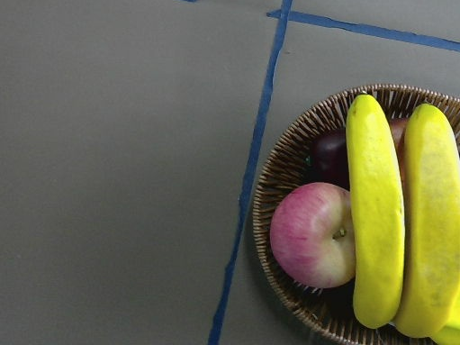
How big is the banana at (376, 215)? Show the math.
Physical size ≈ 17.4 cm
Edges: (371, 95), (381, 325)
Apparent size = sqrt((381 - 371)^2 + (325 - 95)^2) = 230 px
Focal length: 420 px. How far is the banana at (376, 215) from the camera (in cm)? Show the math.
Distance from the camera = focal length * physical size / apparent size = 420 * 17.4 / 230 = 31.8 cm
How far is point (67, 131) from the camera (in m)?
0.41
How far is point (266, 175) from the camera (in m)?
0.36
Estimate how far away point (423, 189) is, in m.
0.30
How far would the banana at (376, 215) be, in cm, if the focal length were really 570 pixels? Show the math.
Distance from the camera = focal length * physical size / apparent size = 570 * 17.4 / 230 = 43.1 cm
